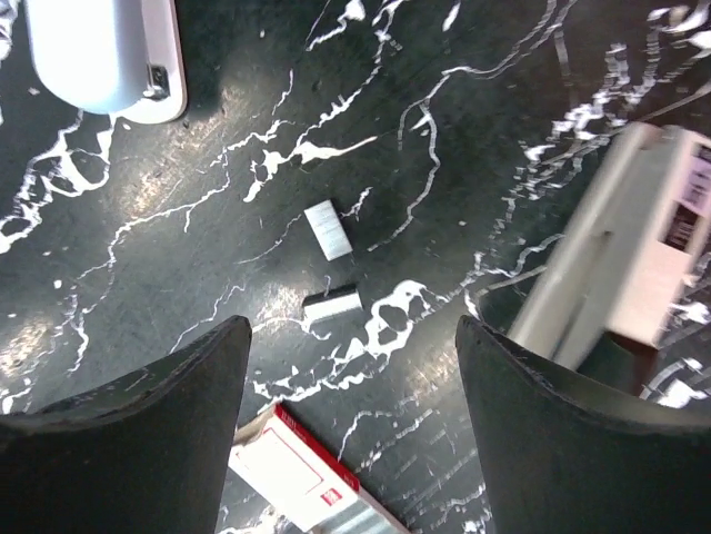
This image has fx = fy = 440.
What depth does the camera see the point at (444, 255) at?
Roughly 20.6 centimeters from the viewpoint.

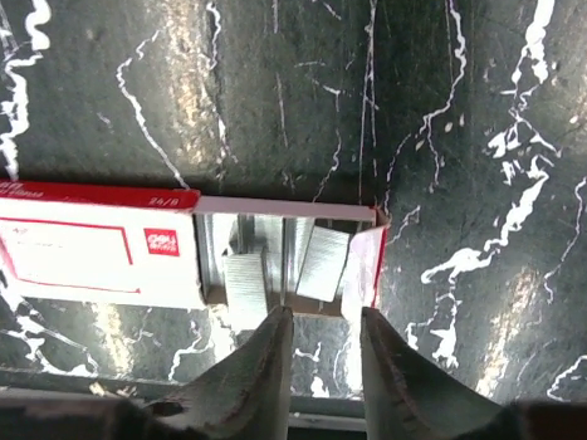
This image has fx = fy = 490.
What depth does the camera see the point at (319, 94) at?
Roughly 12.8 centimeters from the viewpoint.

